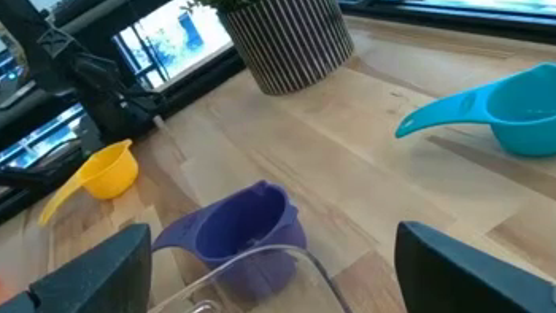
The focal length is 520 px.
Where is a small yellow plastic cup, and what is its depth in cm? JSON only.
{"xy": [105, 175], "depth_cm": 59.6}
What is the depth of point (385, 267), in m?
0.32
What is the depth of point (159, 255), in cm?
46.6
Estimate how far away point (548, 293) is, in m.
0.07
